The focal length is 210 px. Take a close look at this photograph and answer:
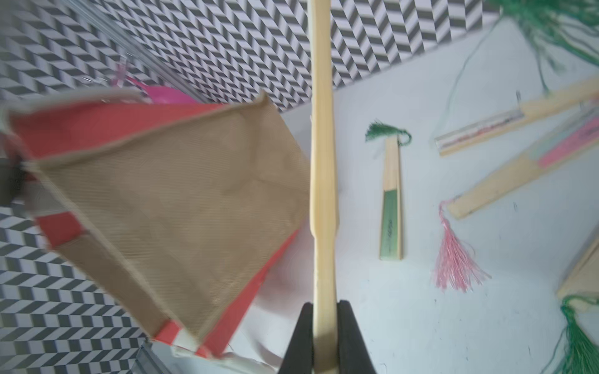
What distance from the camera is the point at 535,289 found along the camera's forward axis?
0.207m

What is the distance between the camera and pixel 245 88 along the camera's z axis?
64.4 cm

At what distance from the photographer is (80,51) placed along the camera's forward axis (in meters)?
0.554

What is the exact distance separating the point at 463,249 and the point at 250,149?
0.284 meters

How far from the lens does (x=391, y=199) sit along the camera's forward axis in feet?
1.060

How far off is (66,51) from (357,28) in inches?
28.41

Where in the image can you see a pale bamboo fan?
[321,161]

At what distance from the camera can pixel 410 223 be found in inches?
11.73

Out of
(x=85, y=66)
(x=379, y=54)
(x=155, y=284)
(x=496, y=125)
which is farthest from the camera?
(x=85, y=66)

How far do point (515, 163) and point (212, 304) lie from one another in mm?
376

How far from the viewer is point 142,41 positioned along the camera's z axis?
0.582m

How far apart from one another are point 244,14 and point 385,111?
364 mm

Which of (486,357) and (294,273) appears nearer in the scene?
(486,357)

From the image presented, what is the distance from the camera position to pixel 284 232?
0.908 ft

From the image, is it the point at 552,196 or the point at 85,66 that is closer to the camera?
the point at 552,196

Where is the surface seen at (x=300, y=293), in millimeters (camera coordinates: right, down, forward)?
(-6, 159, 349)

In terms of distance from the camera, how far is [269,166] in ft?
0.928

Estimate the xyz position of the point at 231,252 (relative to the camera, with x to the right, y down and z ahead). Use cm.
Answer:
(-7.8, 6.3, 22.6)
